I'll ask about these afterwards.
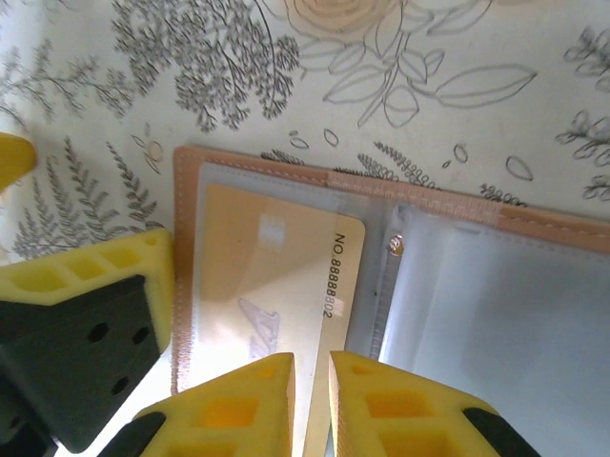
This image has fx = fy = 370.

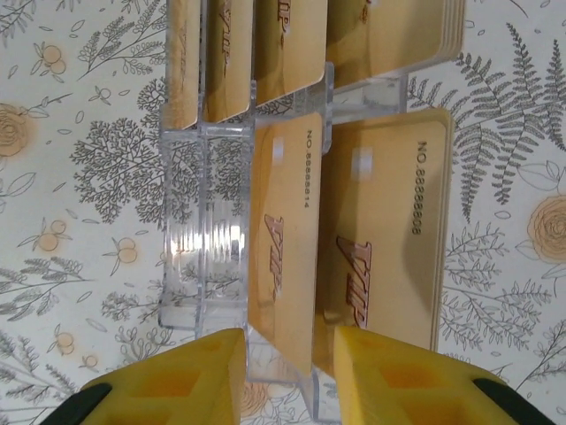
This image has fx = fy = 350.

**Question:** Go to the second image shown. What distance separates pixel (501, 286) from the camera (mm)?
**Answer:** ~203 millimetres

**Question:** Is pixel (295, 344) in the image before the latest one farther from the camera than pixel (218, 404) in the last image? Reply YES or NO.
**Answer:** YES

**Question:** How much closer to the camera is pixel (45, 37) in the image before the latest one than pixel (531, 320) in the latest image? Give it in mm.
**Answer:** 48 millimetres

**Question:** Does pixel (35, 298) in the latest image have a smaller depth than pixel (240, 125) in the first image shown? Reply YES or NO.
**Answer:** NO

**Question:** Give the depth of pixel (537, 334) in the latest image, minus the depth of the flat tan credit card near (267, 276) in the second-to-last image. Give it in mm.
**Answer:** 88 millimetres

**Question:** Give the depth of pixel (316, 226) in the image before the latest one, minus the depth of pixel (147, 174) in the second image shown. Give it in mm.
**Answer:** -92 millimetres

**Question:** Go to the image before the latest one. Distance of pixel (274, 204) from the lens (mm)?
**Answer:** ~113 millimetres

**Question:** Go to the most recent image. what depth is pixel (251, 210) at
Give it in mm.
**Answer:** ~148 millimetres

